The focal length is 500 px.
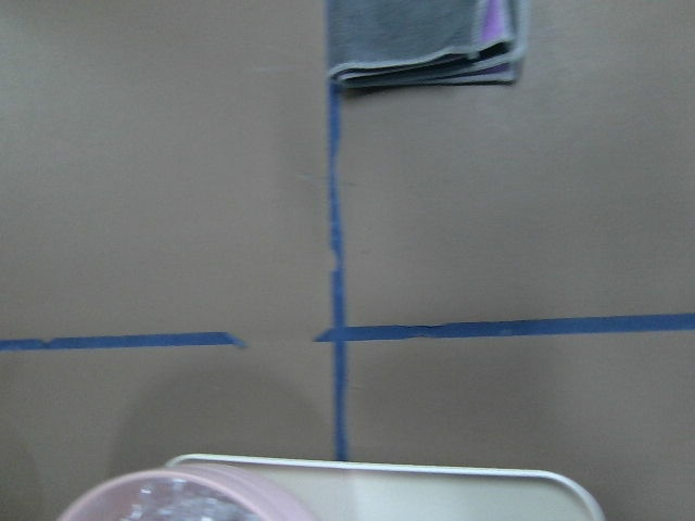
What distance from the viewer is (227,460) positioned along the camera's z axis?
365 mm

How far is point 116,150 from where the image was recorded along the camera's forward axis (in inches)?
16.49

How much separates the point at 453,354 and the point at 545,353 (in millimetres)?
58

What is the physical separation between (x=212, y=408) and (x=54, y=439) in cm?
14.9

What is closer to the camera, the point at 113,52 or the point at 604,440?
the point at 604,440

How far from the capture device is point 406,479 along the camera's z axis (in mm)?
337

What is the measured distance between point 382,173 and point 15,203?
0.33 m

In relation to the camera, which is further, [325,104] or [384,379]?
[325,104]

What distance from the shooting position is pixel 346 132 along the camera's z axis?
367 millimetres

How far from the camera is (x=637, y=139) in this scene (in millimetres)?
316

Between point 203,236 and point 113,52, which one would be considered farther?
point 113,52

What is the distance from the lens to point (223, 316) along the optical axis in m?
0.38

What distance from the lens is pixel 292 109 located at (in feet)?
1.25

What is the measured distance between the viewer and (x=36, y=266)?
431 mm

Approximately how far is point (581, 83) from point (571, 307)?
147 mm

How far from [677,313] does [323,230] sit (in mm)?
233

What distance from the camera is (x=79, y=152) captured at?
0.43 meters

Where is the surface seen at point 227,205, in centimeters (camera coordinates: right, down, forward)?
(-9.4, -4.1, 38.8)

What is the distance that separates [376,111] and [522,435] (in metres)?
0.24

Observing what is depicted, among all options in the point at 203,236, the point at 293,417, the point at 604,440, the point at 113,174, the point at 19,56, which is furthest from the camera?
the point at 19,56

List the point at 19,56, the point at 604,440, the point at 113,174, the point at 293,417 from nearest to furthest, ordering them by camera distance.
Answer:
the point at 604,440 < the point at 293,417 < the point at 113,174 < the point at 19,56

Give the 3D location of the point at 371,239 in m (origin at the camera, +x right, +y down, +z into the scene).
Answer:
(0.016, -0.014, 0.356)

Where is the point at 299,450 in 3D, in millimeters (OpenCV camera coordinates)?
(-36, 138, 359)
